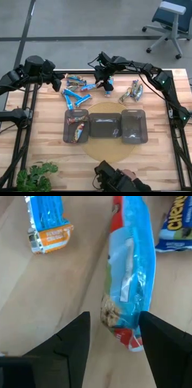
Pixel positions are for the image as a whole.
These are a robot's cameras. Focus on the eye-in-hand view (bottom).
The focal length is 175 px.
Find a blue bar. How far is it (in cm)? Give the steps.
Position in the image: (129, 276)
Edge pixels: (106, 270), (154, 275)
Size in the image = √((154 − 106)² + (275 − 270)²) = 48 px
True size ≈ 3.4 cm
Distance from the camera = focal length × true size / size in the image = 175 × 3.4 / 48 = 12.4 cm
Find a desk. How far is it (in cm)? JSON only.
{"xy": [2, 302], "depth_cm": 13.1}
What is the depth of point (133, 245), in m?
0.120
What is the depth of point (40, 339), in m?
0.125
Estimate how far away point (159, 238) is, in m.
0.144
